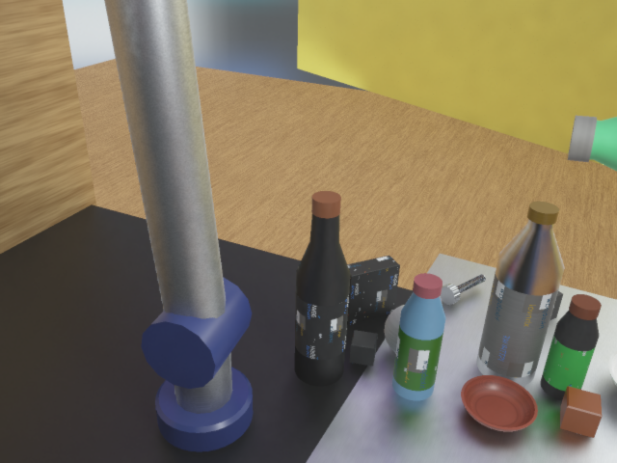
In camera coordinates, the bottle at column 523, row 299 has a depth of 0.630 m.
Looking through the camera, the box at column 372, row 288 is about 0.770 m away.
The camera is separated from the cube at column 580, row 412 by 0.612 m.
The distance from the camera to the spot at column 388, row 77 comes out to 5.088 m.
Judging by eye, the spot at column 202, row 74 is 5.702 m from the camera.
The spot at column 43, row 63 sits 0.916 m from the camera.
